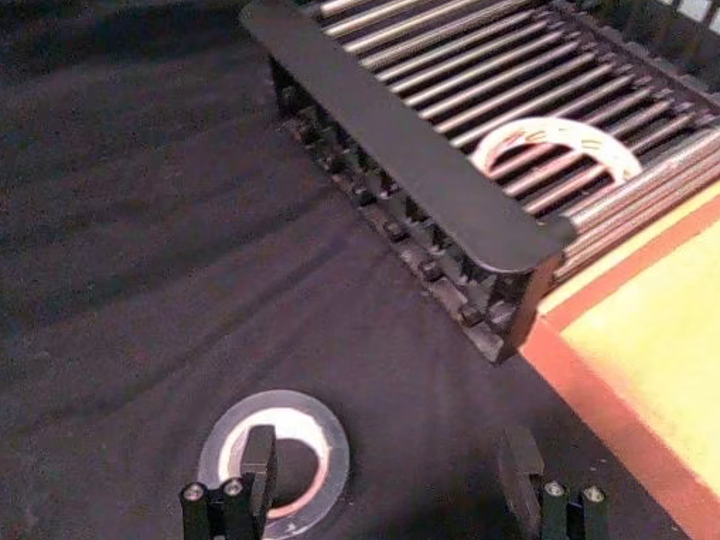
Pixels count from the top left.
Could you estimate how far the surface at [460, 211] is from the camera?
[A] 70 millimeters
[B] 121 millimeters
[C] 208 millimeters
[C] 208 millimeters
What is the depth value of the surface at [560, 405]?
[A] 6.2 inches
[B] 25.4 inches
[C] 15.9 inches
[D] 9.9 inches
[D] 9.9 inches
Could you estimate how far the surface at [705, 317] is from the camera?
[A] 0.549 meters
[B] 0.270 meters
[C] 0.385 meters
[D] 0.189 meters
[B] 0.270 meters
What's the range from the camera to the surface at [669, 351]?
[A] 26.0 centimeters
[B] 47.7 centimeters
[A] 26.0 centimeters
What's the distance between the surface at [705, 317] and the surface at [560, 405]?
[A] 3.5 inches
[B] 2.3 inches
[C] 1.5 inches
[A] 3.5 inches
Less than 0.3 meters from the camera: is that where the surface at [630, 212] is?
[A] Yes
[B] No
[A] Yes
